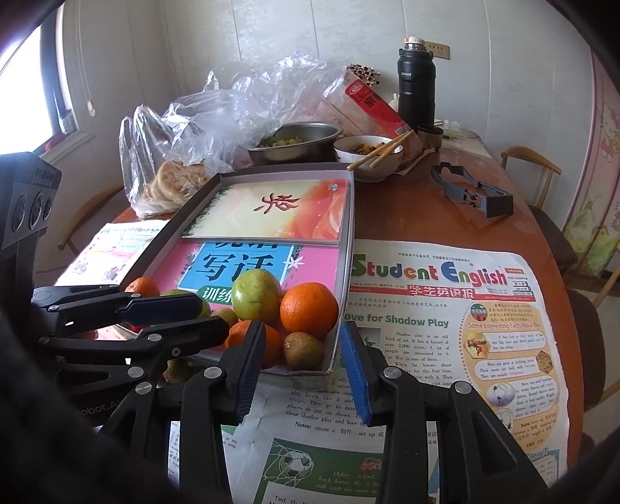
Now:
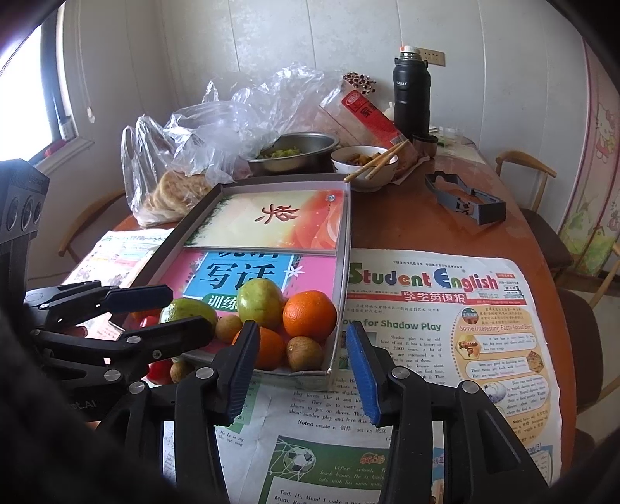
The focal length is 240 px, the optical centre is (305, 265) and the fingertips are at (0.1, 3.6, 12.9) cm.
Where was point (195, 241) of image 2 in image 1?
[192, 232]
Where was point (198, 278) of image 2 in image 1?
[194, 269]
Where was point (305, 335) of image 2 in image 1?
[304, 330]
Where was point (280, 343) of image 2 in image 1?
[277, 339]
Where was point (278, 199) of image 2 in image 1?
[278, 188]
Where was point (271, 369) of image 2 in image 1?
[266, 367]
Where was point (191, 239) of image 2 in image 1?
[188, 229]
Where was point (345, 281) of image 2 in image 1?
[348, 273]
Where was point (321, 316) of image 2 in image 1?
[322, 310]
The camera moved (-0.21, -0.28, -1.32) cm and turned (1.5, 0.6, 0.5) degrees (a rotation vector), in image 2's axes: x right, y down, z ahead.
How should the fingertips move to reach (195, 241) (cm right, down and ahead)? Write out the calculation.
In image 1: (192, 232)
Lens distortion: small
Without the rotation = (192, 232) rotated by (-1.5, -0.6, -0.5) degrees = (189, 239)
Parallax in x = 189 - 195 = -6 px, too small to triangulate
Depth by eye ≈ 29.3 cm
Right of the camera ≈ -14.6 cm
Down from the camera ≈ -3.1 cm
From the fingertips = (right, down, depth) - fingertips = (-14.6, -3.1, 29.3) - (0.1, 3.6, 12.9) = (-14.7, -6.7, 16.4) cm
Between the fingers? no
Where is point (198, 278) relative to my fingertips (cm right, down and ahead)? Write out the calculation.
In image 1: (194, 269)
Lens distortion: small
Without the rotation = (194, 269) rotated by (-1.5, -0.6, -0.5) degrees = (191, 276)
Parallax in x = 191 - 198 = -7 px, too small to triangulate
Depth by eye ≈ 25.5 cm
Right of the camera ≈ -12.2 cm
Down from the camera ≈ 1.5 cm
From the fingertips = (right, down, depth) - fingertips = (-12.2, 1.5, 25.5) - (0.1, 3.6, 12.9) = (-12.3, -2.1, 12.6) cm
Between the fingers? no
